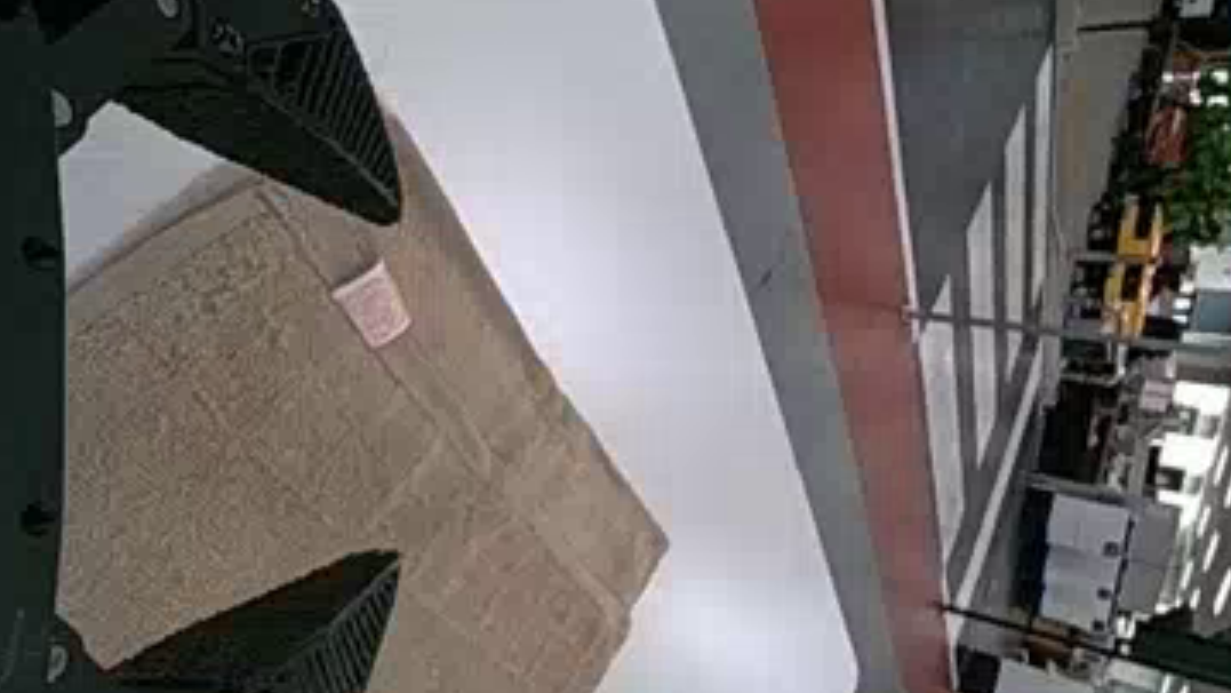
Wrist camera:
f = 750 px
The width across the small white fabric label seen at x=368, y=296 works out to 2.1 cm.
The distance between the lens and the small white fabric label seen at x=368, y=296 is 28.0 cm.
